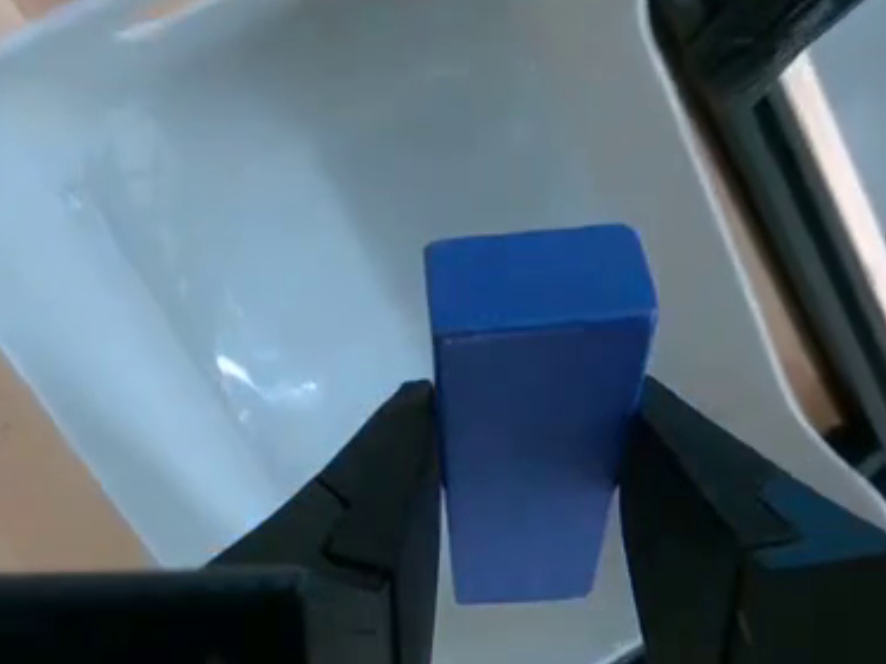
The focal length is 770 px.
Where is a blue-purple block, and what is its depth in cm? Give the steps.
Position in the image: (539, 398)
Endpoints: (440, 424), (637, 408)
Apparent span = √((637 − 440)² + (424 − 408)²) = 198 px
Real span ≈ 2.3 cm
Distance = focal length × real span ÷ apparent span = 770 × 2.3 ÷ 198 = 8.9 cm
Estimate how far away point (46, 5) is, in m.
0.189
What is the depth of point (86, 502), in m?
0.216
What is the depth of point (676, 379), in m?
0.247
